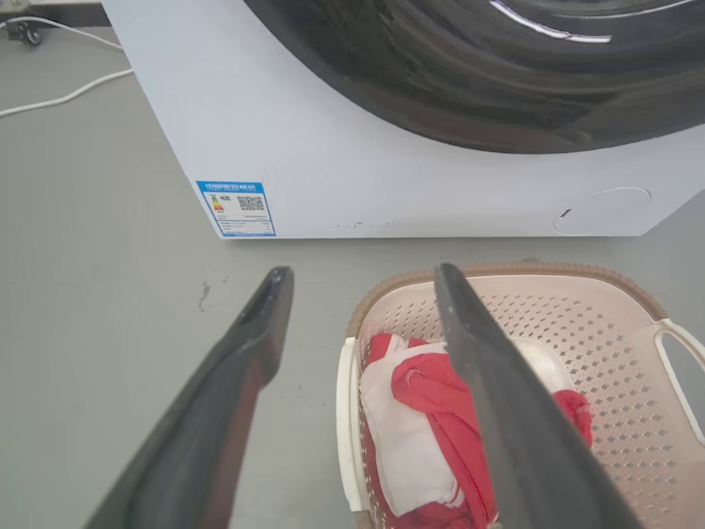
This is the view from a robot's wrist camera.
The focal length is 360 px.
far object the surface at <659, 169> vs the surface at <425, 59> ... the surface at <659, 169>
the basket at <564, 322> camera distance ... 404 millimetres
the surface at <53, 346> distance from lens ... 457 millimetres
